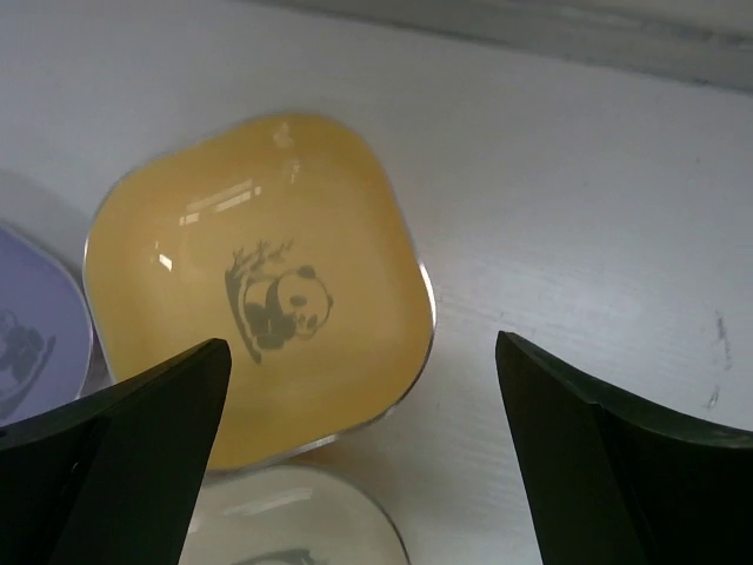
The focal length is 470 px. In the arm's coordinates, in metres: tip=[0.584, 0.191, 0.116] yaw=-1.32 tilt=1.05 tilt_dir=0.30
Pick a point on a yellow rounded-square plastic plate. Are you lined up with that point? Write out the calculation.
Yellow rounded-square plastic plate: pixel (260, 238)
Where the gripper would land, going straight down: (380, 353)
Offset right in the picture ≈ -0.061 m
Offset up in the picture ≈ 0.058 m
Picture right, in the arm's axes = (cos(yaw), sin(yaw)) = (cos(-1.32), sin(-1.32)) = (0.248, -0.969)
Picture up, in the arm's axes = (-sin(yaw), cos(yaw)) = (0.969, 0.248)
Move = offset right × picture right + offset up × picture up = -0.061 × (0.248, -0.969) + 0.058 × (0.969, 0.248) = (0.041, 0.073) m
Target = tip + move = (0.584, 0.191) + (0.041, 0.073) = (0.625, 0.264) m
Distance to move = √(0.041² + 0.073²) = 0.084 m
Lined up (within 0.02 m)? 0.084 ≥ 0.02, so no
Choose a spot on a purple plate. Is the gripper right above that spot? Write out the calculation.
Purple plate: pixel (45, 323)
Where the gripper would land, going straight down: (380, 353)
Offset right in the picture ≈ -0.175 m
Offset up in the picture ≈ 0.017 m
Picture right, in the arm's axes = (cos(yaw), sin(yaw)) = (cos(-1.32), sin(-1.32)) = (0.248, -0.969)
Picture up, in the arm's axes = (-sin(yaw), cos(yaw)) = (0.969, 0.248)
Move = offset right × picture right + offset up × picture up = -0.175 × (0.248, -0.969) + 0.017 × (0.969, 0.248) = (-0.027, 0.174) m
Target = tip + move = (0.584, 0.191) + (-0.027, 0.174) = (0.557, 0.365) m
Distance to move = √((-0.027)² + 0.174²) = 0.176 m
Lined up (within 0.02 m)? 0.176 ≥ 0.02, so no
